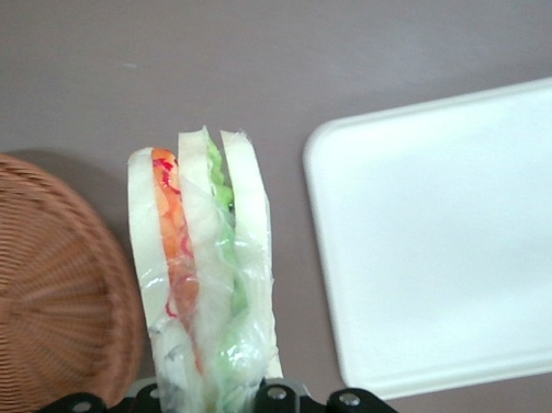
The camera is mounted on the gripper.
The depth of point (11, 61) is 37.1 cm.
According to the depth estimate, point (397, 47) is 38.2 cm from the camera.
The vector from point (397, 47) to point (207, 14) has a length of 16.8 cm.
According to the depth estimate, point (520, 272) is 40.5 cm from the camera.
